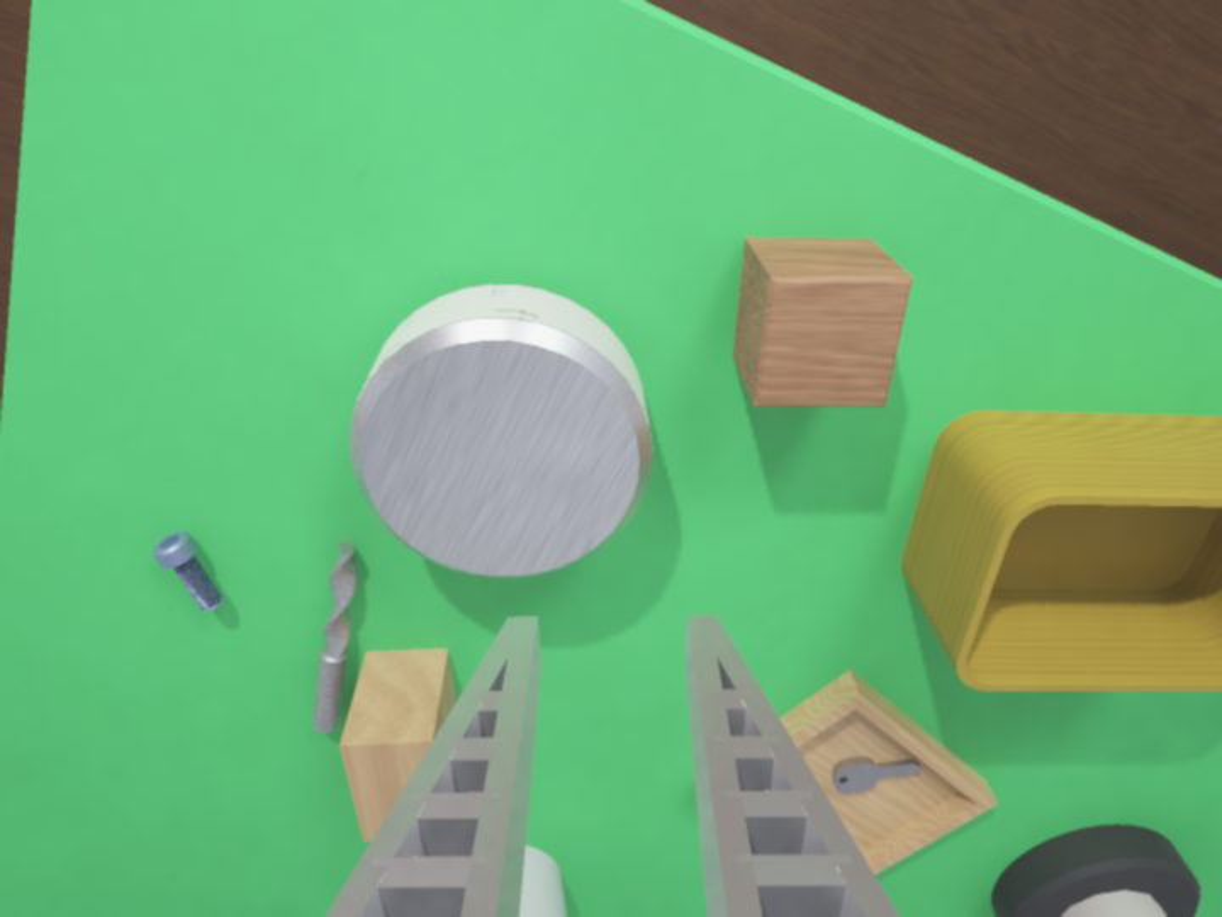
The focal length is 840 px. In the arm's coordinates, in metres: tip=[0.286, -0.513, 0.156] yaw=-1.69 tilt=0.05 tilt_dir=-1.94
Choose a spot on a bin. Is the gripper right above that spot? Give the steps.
Bin: at (1073, 561)
Where the gripper would land: (593, 362)
Error right in the picture ~ 0.172 m
Error up in the picture ~ -0.097 m
Picture right, in the arm's axes = (cos(yaw), sin(yaw)) = (cos(-1.69), sin(-1.69)) = (-0.119, -0.993)
Picture up, in the arm's axes = (-sin(yaw), cos(yaw)) = (0.993, -0.119)
Move = error right * picture right + error up * picture up = 0.172 * (-0.119, -0.993) + (-0.097) * (0.993, -0.119) = (-0.117, -0.159) m
New position = tip + move = (0.286, -0.513) + (-0.117, -0.159) = (0.169, -0.672) m
Length of the move = sqrt((-0.117)**2 + (-0.159)**2) = 0.197 m
Lined up (within 0.02 m)? 0.197 >= 0.02, so no
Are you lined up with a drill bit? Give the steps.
Drill bit: at (335, 642)
Where the gripper would land: (593, 362)
Error right in the picture ~ -0.095 m
Error up in the picture ~ -0.117 m
Picture right, in the arm's axes = (cos(yaw), sin(yaw)) = (cos(-1.69), sin(-1.69)) = (-0.119, -0.993)
Picture up, in the arm's axes = (-sin(yaw), cos(yaw)) = (0.993, -0.119)
Move = error right * picture right + error up * picture up = -0.095 * (-0.119, -0.993) + (-0.117) * (0.993, -0.119) = (-0.105, 0.108) m
New position = tip + move = (0.286, -0.513) + (-0.105, 0.108) = (0.181, -0.405) m
Length of the move = sqrt((-0.105)**2 + 0.108**2) = 0.151 m
Lined up (within 0.02 m)? 0.151 >= 0.02, so no
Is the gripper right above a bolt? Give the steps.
Bolt: at (187, 568)
Where the gripper would land: (593, 362)
Error right in the picture ~ -0.135 m
Error up in the picture ~ -0.080 m
Picture right, in the arm's axes = (cos(yaw), sin(yaw)) = (cos(-1.69), sin(-1.69)) = (-0.119, -0.993)
Picture up, in the arm's axes = (-sin(yaw), cos(yaw)) = (0.993, -0.119)
Move = error right * picture right + error up * picture up = -0.135 * (-0.119, -0.993) + (-0.080) * (0.993, -0.119) = (-0.063, 0.144) m
New position = tip + move = (0.286, -0.513) + (-0.063, 0.144) = (0.223, -0.369) m
Length of the move = sqrt((-0.063)**2 + 0.144**2) = 0.157 m
Lined up (within 0.02 m)? 0.157 >= 0.02, so no
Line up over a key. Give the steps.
Key: at (868, 773)
Where the gripper would land: (593, 362)
Error right in the picture ~ 0.111 m
Error up in the picture ~ -0.202 m
Picture right, in the arm's axes = (cos(yaw), sin(yaw)) = (cos(-1.69), sin(-1.69)) = (-0.119, -0.993)
Picture up, in the arm's axes = (-sin(yaw), cos(yaw)) = (0.993, -0.119)
Move = error right * picture right + error up * picture up = 0.111 * (-0.119, -0.993) + (-0.202) * (0.993, -0.119) = (-0.214, -0.086) m
New position = tip + move = (0.286, -0.513) + (-0.214, -0.086) = (0.072, -0.599) m
Length of the move = sqrt((-0.214)**2 + (-0.086)**2) = 0.231 m
Already lined up (within 0.02 m)? 0.231 >= 0.02, so no
